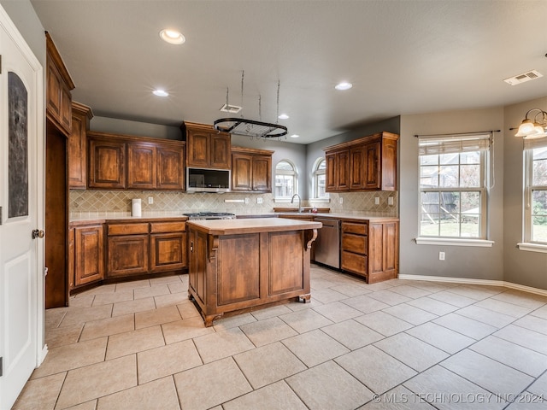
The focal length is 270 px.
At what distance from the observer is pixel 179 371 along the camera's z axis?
188cm

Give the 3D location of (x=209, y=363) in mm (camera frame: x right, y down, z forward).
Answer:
(-462, 1150, 1970)

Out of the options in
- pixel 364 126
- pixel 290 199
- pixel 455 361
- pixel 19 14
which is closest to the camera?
pixel 19 14

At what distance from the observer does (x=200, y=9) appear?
6.36ft

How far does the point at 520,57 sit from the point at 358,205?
116 inches

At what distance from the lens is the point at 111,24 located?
2.10 meters

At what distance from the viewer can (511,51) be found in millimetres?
2426

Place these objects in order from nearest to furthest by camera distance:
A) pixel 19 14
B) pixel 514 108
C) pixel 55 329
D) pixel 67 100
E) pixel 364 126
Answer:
pixel 19 14 < pixel 55 329 < pixel 67 100 < pixel 514 108 < pixel 364 126

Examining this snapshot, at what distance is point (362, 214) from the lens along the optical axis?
4887 millimetres

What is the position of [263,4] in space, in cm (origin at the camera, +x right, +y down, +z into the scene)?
(-7, -138, 188)

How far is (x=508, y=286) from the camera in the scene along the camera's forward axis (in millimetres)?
3742

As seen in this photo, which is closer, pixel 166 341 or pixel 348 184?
pixel 166 341

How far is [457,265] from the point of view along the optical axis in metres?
3.97

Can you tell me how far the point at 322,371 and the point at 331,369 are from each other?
7 cm

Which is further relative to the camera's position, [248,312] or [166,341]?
[248,312]

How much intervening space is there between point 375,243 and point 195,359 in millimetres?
2911

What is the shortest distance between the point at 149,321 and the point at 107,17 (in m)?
2.61

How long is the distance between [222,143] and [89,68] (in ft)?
7.62

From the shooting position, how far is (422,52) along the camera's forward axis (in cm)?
246

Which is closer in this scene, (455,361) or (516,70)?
(455,361)

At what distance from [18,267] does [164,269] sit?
2594 mm

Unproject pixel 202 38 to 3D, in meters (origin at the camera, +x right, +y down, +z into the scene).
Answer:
(-0.59, -1.39, 2.27)

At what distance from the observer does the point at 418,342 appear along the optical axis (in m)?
2.28
